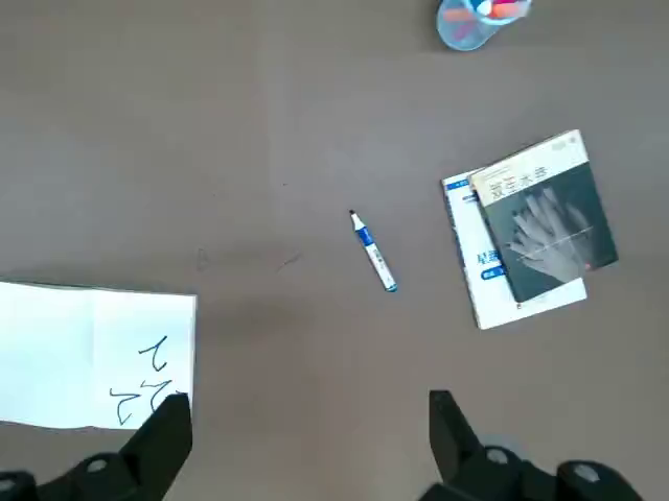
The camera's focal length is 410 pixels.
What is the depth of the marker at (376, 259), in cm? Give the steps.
Physical size: about 13.8 cm
Opposite edges: (351, 210), (393, 291)
Size in the image = sqrt((393 - 351)^2 + (291 - 210)^2) = 91 px
Distance from the camera = focal length * physical size / size in the image = 410 * 13.8 / 91 = 62.2 cm
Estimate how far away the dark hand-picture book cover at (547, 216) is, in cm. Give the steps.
Physical size: about 20.7 cm
Opposite edges: (523, 151), (571, 279)
Size in the image = sqrt((571 - 523)^2 + (279 - 151)^2) = 137 px
Distance from the camera = focal length * physical size / size in the image = 410 * 20.7 / 137 = 61.9 cm
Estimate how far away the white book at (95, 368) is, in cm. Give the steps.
Physical size: about 20.7 cm
Opposite edges: (93, 426), (98, 291)
Size in the image = sqrt((98 - 93)^2 + (426 - 291)^2) = 135 px
Distance from the camera = focal length * physical size / size in the image = 410 * 20.7 / 135 = 62.9 cm
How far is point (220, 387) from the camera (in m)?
0.618
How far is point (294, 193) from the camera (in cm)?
59.1
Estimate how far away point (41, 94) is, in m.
0.557
